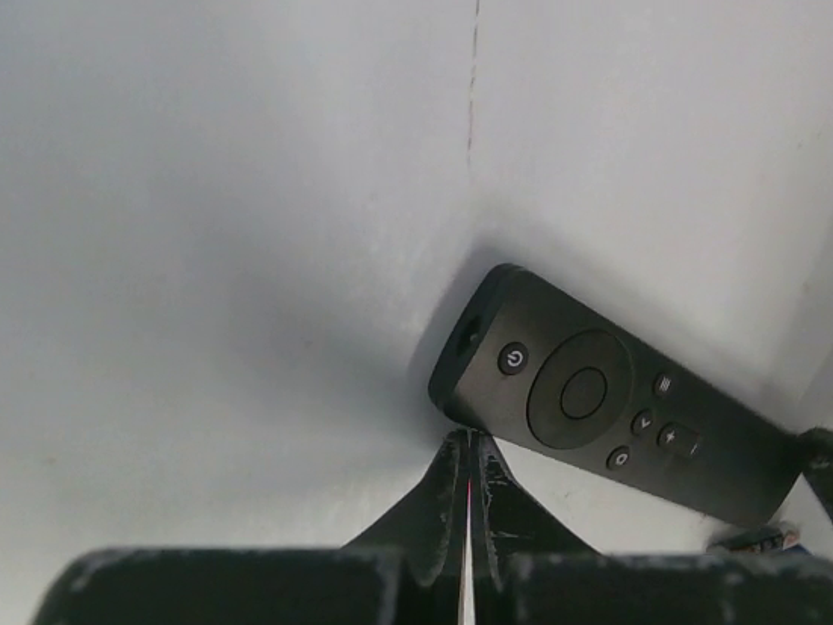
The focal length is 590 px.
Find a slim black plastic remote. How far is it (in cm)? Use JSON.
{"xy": [535, 371], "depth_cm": 13.7}
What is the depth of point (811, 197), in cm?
17.8
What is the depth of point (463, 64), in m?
0.116
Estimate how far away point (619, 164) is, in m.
0.141
